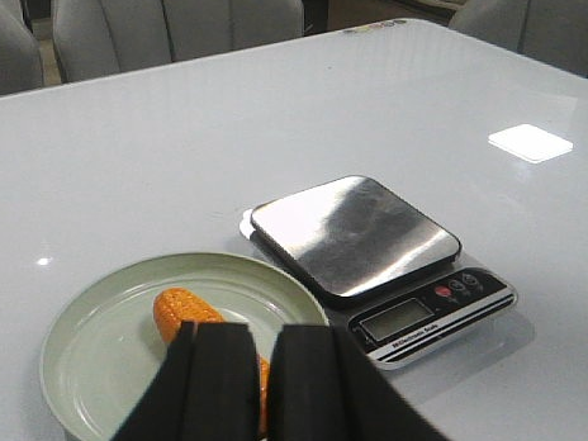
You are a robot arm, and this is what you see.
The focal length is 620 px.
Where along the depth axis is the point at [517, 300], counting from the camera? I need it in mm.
It's about 519 millimeters away.
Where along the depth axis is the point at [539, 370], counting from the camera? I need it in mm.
It's about 457 millimeters away.
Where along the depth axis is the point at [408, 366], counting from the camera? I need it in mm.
It's about 453 millimeters away.
